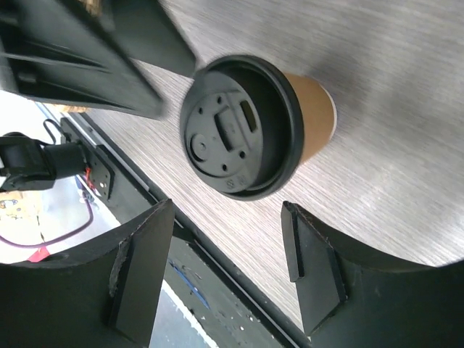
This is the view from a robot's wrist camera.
In this image, how far are the gripper's fingertips from the black lid at 242,132?
A: 0.013 meters B: 0.023 meters C: 0.042 meters
C
